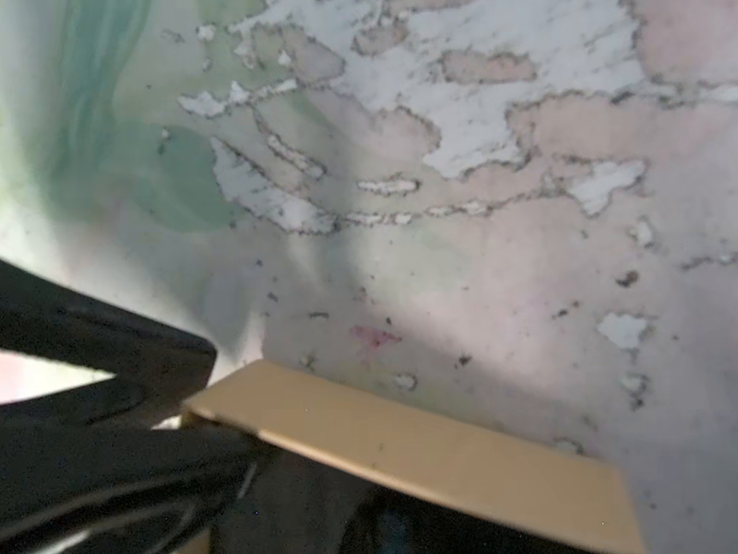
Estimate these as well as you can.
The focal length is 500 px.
far object point x=330, y=284 vs point x=701, y=166: point x=330, y=284
real distance point x=121, y=147 to point x=556, y=356 (millimeters): 105
closer to camera (point x=675, y=51 vs point x=23, y=149): point x=675, y=51
more remote of point x=121, y=147 and point x=556, y=356: point x=121, y=147
